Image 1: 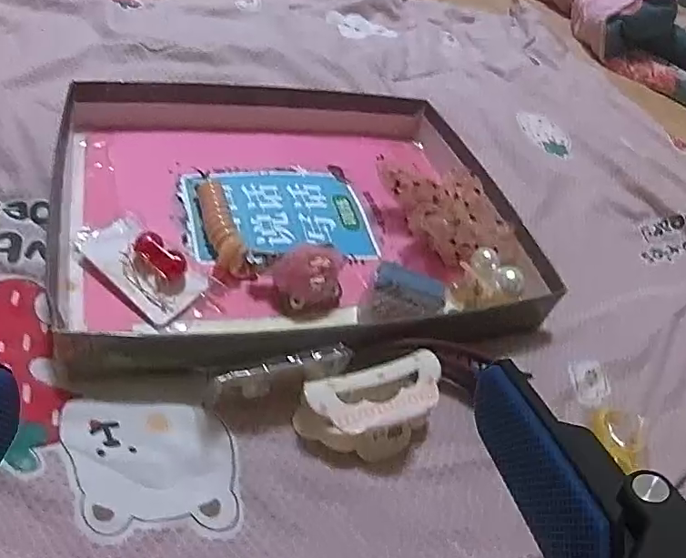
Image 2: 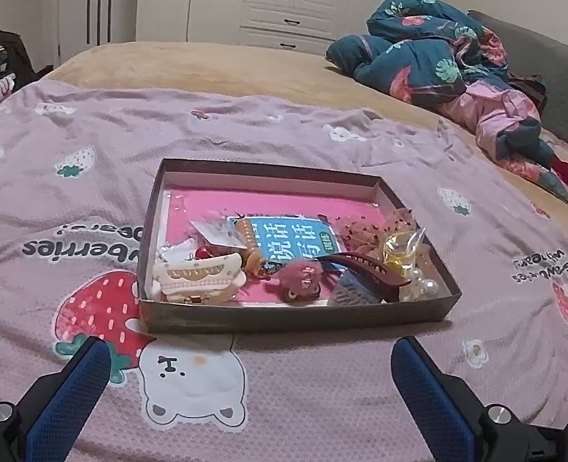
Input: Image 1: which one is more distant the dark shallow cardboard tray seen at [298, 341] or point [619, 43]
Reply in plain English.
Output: Point [619, 43] is deeper.
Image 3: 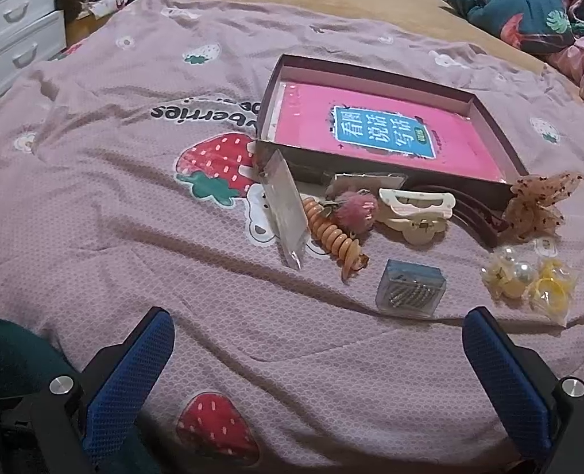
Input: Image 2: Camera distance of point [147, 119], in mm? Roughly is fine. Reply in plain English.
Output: It's 555 mm away.
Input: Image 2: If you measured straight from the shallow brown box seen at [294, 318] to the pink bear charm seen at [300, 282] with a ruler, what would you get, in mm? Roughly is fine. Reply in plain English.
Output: Somewhere around 43 mm.
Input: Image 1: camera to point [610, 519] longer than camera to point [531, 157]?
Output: Nope
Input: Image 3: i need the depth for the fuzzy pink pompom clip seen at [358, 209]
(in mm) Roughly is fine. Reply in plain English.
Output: I'd estimate 275 mm.
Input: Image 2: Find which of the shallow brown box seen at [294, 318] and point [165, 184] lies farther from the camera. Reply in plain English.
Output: Point [165, 184] is farther.
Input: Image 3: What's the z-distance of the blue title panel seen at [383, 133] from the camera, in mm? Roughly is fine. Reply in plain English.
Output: It's roughly 403 mm from the lens.
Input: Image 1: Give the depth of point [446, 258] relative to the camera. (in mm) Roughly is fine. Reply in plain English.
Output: I'd say 372 mm.
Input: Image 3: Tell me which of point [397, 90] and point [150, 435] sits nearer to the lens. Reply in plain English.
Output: Point [150, 435], by the look of it.
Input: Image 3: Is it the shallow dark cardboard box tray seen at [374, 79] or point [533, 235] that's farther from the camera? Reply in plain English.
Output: The shallow dark cardboard box tray seen at [374, 79].
